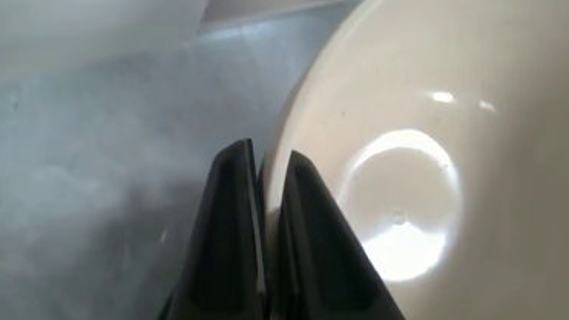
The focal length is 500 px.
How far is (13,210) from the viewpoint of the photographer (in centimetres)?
74.5

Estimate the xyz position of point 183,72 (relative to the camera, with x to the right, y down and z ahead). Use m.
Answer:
(-0.182, -0.156, 0.888)

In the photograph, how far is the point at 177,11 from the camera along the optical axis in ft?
2.197

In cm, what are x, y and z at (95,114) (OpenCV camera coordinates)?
(-31.8, -7.8, 81.7)

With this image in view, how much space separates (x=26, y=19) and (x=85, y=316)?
47.0 centimetres

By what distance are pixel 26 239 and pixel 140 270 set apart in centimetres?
18.8

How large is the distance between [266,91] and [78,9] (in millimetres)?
432

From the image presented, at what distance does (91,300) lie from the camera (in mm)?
772

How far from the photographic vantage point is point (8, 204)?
74.4cm

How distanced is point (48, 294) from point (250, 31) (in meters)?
0.587

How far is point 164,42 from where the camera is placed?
76.2cm

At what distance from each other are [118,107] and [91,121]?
0.052 meters

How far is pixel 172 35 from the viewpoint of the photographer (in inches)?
29.55

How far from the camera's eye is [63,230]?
77.1 cm

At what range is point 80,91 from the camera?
31.98 inches

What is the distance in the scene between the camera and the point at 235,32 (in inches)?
36.99

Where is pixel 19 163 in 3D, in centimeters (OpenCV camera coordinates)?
(-42.4, 0.4, 75.8)

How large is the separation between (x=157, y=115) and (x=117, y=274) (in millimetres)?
280
